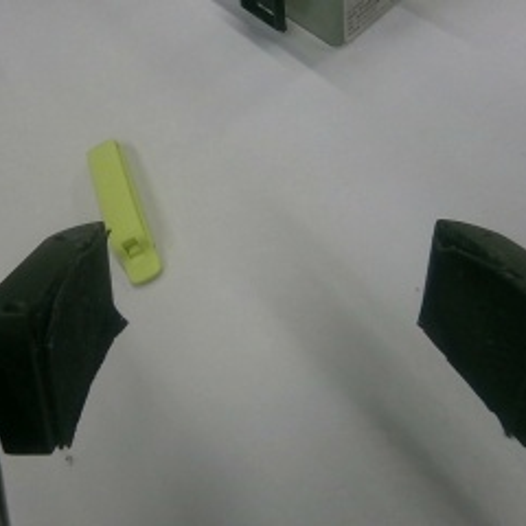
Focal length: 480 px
[request] How far does the camera sit from the thin yellow-green plastic clip? Use centimeters. Round it. Write numbers in words.
[reply] eighteen centimetres
